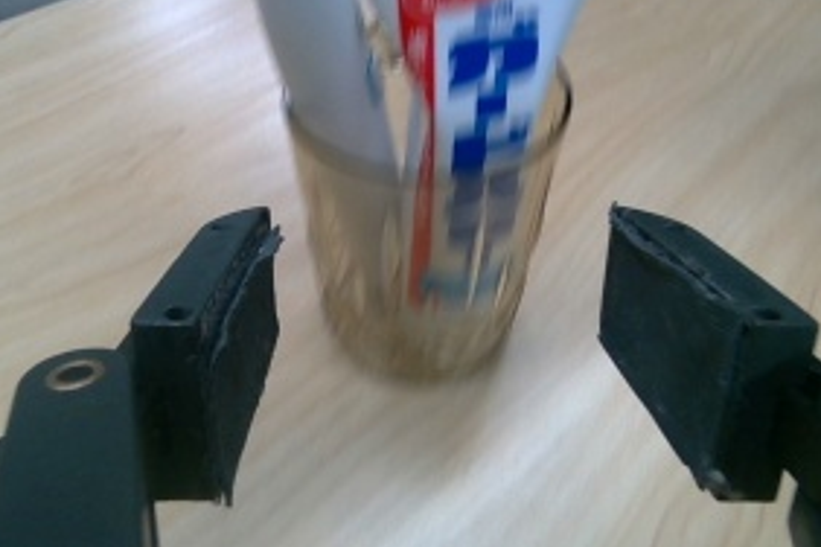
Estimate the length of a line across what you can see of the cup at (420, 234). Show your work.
True size ≈ 7.5 cm
Edges: (309, 249), (540, 219)
Size in the image = √((540 - 309)² + (249 - 219)²) = 233 px
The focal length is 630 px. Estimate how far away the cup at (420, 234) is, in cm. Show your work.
Distance from the camera = focal length · true size / size in the image = 630 · 7.5 / 233 = 20.3 cm
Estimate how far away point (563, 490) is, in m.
0.193
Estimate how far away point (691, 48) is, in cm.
36.2
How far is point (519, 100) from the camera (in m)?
0.167
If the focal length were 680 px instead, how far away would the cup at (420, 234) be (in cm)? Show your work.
Distance from the camera = focal length · true size / size in the image = 680 · 7.5 / 233 = 21.9 cm
